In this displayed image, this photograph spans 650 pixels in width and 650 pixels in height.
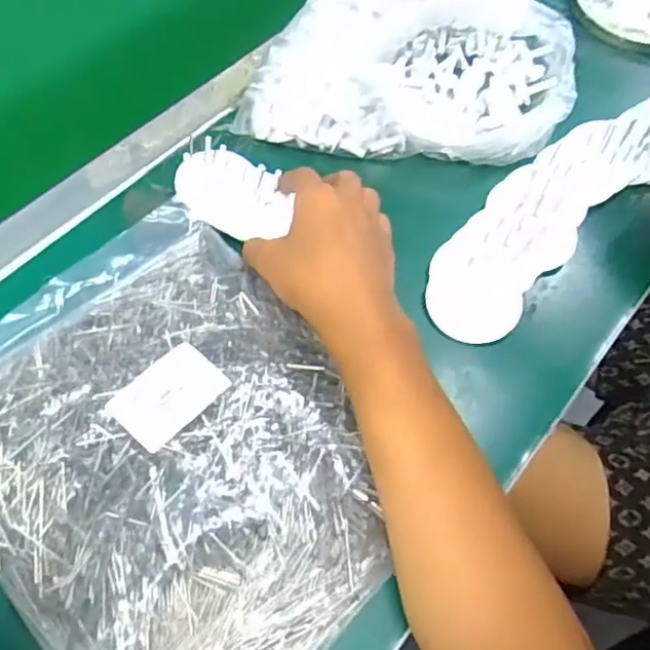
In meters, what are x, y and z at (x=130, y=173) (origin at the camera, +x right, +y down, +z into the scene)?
(-0.153, -0.119, 0.490)

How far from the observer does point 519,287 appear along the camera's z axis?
1.482 feet

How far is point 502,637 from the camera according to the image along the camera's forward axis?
11.99 inches

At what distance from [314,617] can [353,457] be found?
87 mm

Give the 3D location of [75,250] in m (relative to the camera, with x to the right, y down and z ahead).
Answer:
(-0.180, -0.054, 0.445)

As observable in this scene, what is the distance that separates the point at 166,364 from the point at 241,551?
0.112 meters

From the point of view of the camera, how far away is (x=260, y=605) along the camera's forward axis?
0.326 meters

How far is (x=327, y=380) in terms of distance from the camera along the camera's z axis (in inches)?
14.87

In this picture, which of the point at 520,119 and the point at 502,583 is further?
the point at 520,119

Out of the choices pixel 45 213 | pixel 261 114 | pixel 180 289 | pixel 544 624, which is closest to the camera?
pixel 544 624

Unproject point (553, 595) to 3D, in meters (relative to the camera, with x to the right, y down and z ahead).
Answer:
(0.111, 0.132, 0.316)

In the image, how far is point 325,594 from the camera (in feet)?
1.093

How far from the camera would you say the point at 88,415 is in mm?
341

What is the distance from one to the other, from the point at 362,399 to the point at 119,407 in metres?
0.134

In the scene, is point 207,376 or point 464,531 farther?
point 207,376

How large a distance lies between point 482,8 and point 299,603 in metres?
0.523

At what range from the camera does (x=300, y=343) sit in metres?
0.390

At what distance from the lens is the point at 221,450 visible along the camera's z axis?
342 mm

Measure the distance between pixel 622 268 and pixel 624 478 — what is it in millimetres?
157

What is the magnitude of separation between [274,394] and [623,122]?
36.0 cm

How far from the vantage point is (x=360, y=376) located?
0.341 m

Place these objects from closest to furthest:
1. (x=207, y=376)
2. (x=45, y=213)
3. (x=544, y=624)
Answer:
(x=544, y=624), (x=207, y=376), (x=45, y=213)

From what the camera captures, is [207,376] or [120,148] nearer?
[207,376]
